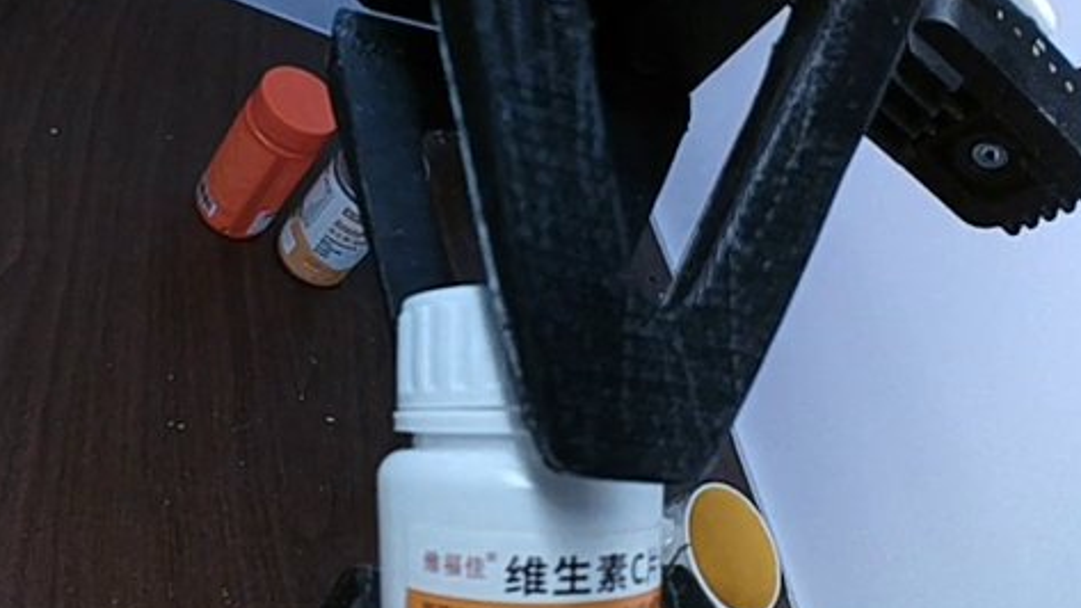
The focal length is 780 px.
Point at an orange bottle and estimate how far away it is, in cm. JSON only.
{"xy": [282, 129], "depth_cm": 41.1}
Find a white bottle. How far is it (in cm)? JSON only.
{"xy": [519, 570], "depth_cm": 6.7}
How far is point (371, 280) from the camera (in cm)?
52.8
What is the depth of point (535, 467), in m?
0.071
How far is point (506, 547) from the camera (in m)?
0.068
